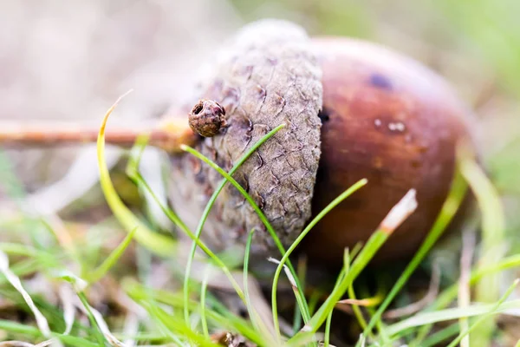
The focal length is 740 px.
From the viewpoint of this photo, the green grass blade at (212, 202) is 49 mm away.
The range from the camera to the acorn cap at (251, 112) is 52 mm.
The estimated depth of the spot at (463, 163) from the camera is 59 mm.
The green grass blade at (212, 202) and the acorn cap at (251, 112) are 8 mm apart.
